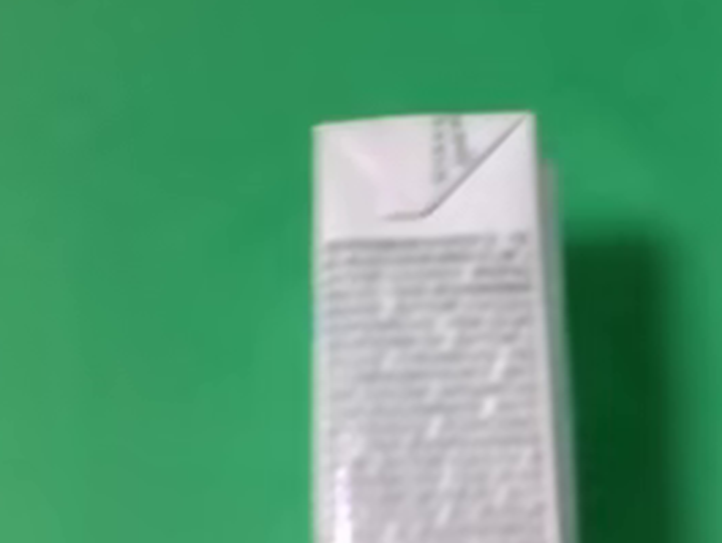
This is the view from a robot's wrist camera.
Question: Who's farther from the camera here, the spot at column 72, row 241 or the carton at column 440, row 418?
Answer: The spot at column 72, row 241.

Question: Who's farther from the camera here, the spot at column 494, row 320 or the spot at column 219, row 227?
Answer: The spot at column 219, row 227.

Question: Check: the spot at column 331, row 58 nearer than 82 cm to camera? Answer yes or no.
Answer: Yes.

